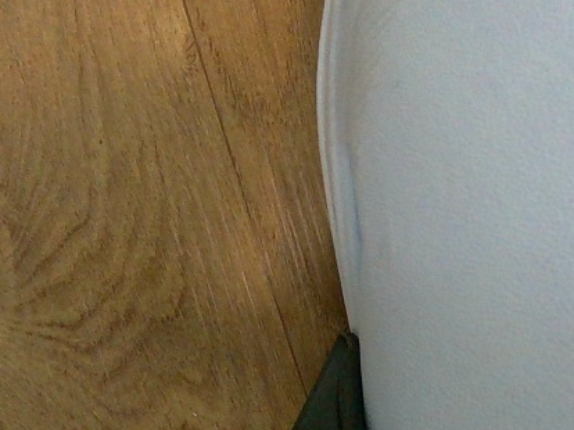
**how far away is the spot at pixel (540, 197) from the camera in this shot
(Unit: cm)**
About 6.2 cm from the camera.

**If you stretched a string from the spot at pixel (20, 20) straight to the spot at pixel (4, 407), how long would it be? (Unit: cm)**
Roughly 10.9 cm in a straight line.

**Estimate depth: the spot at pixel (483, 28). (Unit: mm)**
It's about 68 mm away.

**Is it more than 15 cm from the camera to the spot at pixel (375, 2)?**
Nope.

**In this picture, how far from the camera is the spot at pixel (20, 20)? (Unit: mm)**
Looks like 146 mm.

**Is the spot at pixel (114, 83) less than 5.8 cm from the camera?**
Nope.

